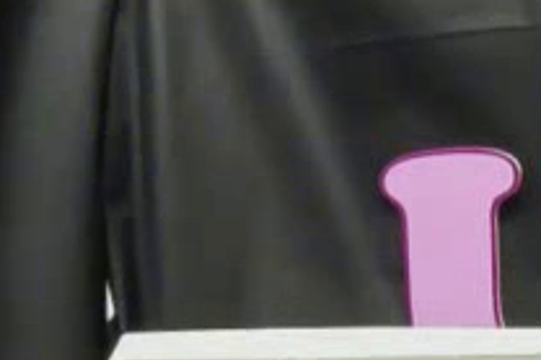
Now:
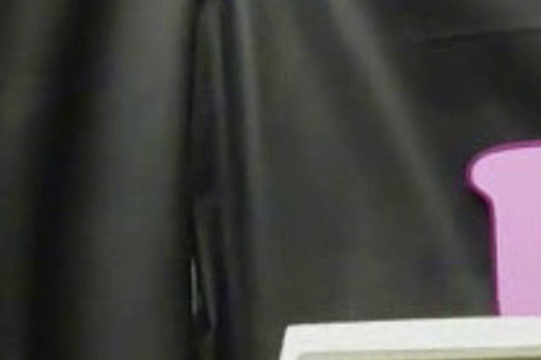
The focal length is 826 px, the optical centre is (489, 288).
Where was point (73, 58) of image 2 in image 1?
out of view
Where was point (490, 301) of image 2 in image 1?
[401, 311]
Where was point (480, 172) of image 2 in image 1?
[392, 180]
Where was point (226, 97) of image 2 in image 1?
[140, 105]
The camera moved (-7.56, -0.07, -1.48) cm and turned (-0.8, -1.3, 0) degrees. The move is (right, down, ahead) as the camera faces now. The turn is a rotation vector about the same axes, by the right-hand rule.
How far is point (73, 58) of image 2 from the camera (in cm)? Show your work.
Match in image 1: out of view, so can't triangulate
Depth ~ 67.6 cm
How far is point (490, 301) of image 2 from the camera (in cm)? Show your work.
Match in image 1: (401, 311)
Lens distortion: small
With the camera's turn undone = (401, 311) rotated by (0.8, 1.3, 0) degrees = (420, 299)
Parallax in x = 420 - 490 = -70 px
Pixels from centre = 420 - 489 = -69 px
Depth = (focal length * move right - pixels from centre * move ahead) / parallax = (826 * (-7.56) - (-69) * (-1.48)) / (-70) = (-6244.56 - 102.12) / (-70) = -6346.68 / (-70) = 90.7 cm
